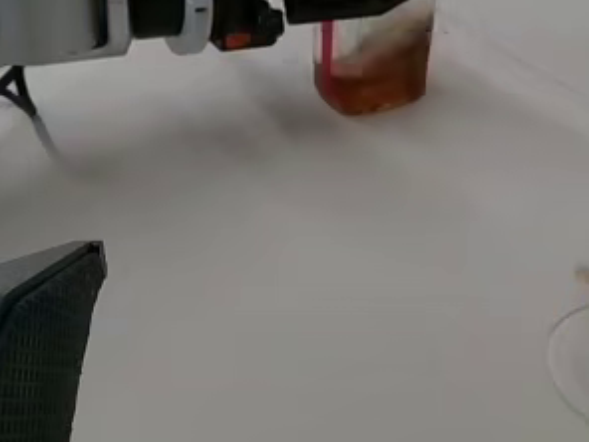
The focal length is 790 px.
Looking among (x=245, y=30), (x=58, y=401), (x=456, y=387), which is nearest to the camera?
(x=58, y=401)

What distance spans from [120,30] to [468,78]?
0.617 ft

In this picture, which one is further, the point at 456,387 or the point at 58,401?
the point at 456,387

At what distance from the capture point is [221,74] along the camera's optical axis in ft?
1.376

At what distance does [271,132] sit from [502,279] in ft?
0.446

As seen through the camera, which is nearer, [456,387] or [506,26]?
[456,387]

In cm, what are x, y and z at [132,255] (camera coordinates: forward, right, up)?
(30.4, -6.3, -1.4)

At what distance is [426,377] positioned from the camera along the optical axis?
0.254 m

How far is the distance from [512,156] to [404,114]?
0.192ft

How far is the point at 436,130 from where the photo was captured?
374 millimetres

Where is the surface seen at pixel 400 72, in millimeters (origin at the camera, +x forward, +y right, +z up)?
(384, 52, 73)

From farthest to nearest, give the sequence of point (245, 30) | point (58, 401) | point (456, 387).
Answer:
point (245, 30)
point (456, 387)
point (58, 401)

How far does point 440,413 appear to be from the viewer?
0.795 ft

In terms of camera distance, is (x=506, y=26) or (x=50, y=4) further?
(x=506, y=26)

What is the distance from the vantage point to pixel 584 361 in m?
0.257

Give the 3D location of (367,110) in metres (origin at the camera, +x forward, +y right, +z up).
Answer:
(0.388, 0.035, 0.055)

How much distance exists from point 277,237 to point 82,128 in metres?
0.127

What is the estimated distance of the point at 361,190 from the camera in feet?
1.104

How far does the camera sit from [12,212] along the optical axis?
1.067 feet

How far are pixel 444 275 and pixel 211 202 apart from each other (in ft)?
0.335

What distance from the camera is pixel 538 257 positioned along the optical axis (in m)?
0.300

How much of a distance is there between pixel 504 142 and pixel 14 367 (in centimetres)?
32.1

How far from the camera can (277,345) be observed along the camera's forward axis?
0.265 metres
